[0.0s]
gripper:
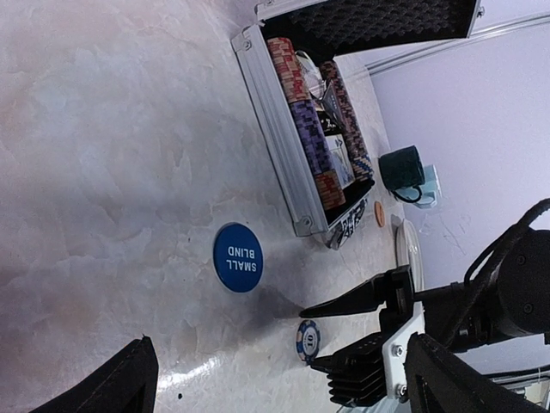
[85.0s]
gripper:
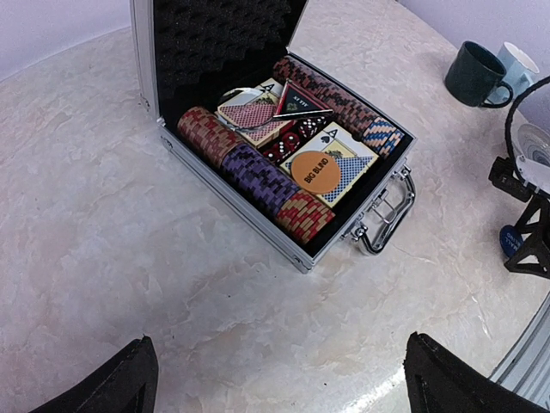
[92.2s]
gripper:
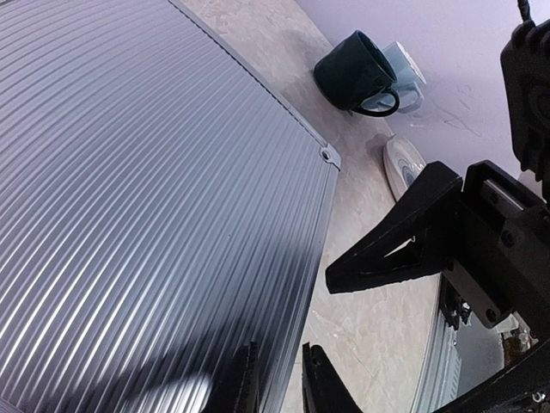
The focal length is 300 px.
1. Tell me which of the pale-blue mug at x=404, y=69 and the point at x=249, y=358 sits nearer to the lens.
The point at x=249, y=358
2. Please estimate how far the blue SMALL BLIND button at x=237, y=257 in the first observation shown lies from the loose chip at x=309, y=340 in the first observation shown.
12.1 centimetres
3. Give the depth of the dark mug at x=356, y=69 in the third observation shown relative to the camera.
34.4 centimetres
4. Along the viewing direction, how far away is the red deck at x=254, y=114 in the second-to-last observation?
30.9 centimetres
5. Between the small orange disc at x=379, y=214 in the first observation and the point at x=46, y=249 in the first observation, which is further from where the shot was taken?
The small orange disc at x=379, y=214 in the first observation
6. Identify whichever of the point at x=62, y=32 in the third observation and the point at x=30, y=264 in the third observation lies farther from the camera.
The point at x=62, y=32 in the third observation
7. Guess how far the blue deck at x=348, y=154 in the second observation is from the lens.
30.5 centimetres
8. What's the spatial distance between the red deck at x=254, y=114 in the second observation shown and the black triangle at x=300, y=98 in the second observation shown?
6.0 centimetres
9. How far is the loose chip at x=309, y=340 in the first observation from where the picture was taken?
26.6 centimetres
